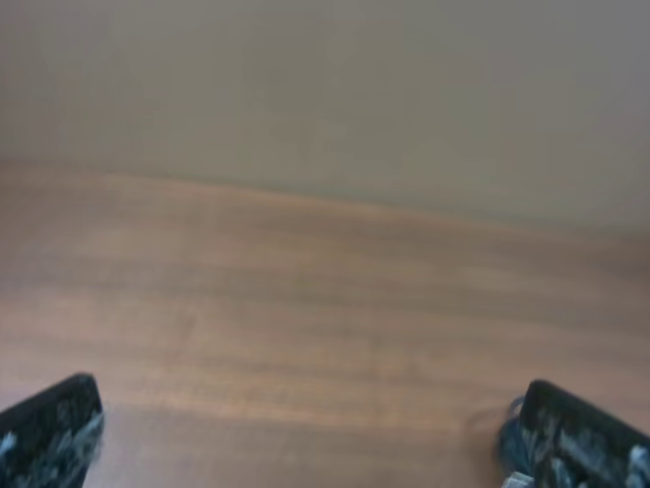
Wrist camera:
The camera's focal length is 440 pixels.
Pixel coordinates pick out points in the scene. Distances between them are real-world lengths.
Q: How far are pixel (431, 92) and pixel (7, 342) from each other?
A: 536 mm
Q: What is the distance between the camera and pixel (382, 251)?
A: 546 mm
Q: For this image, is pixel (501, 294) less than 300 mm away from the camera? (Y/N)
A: N
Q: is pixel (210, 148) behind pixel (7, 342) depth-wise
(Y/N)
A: Y
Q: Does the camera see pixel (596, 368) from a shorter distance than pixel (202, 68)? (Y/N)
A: Y
